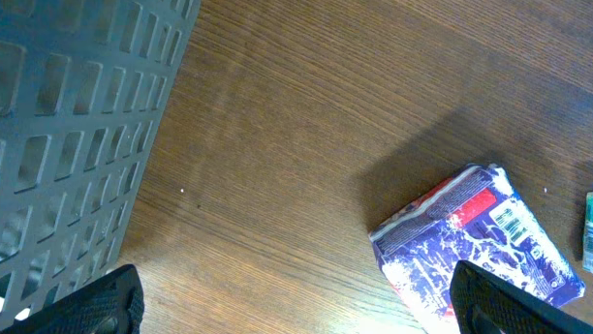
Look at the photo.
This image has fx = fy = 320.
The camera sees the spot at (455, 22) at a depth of 273 mm.
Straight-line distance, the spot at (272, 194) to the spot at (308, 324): 143 mm.
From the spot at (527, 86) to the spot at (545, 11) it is 64 mm.
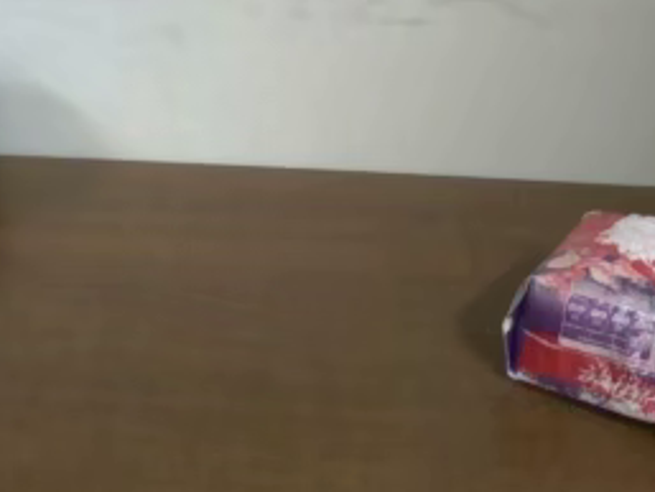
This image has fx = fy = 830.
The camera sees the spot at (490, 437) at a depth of 378 mm.
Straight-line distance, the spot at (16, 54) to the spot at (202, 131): 148 mm.
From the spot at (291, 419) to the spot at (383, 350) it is 74 mm.
